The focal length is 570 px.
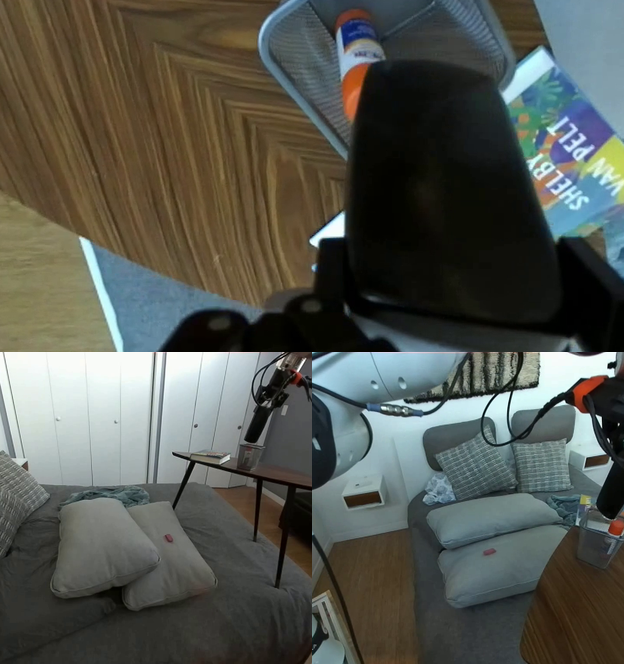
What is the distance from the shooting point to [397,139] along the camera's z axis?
0.590 ft

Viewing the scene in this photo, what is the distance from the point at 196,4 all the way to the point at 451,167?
0.797ft

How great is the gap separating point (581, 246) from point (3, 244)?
1610 mm

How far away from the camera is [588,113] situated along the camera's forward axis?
374 mm

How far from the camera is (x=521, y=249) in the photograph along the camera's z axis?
14.9 centimetres

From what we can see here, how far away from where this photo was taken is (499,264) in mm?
145

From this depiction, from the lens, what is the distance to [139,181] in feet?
1.46

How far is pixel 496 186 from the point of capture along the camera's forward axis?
16.5 centimetres

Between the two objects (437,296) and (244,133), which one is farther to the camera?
(244,133)

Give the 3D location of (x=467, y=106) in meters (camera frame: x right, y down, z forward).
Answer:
(0.053, -0.024, 0.193)

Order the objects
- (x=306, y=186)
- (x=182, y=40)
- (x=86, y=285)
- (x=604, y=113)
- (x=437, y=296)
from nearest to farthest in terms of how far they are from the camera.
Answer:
(x=437, y=296) → (x=182, y=40) → (x=306, y=186) → (x=604, y=113) → (x=86, y=285)

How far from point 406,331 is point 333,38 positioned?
0.26 meters

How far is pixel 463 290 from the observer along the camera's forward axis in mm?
140

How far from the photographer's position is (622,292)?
12.6 cm

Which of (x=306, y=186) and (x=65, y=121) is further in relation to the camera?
(x=306, y=186)

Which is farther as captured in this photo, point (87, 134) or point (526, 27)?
point (87, 134)

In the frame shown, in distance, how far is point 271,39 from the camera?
0.882 feet

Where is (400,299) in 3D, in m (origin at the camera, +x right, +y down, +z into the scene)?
(0.022, 0.031, 0.139)

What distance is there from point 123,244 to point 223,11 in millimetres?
223

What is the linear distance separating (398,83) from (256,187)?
26.1 cm

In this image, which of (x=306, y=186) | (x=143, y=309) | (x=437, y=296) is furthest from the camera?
(x=143, y=309)

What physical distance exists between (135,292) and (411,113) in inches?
49.72

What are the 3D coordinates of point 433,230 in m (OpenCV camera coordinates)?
(0.033, 0.015, 0.153)
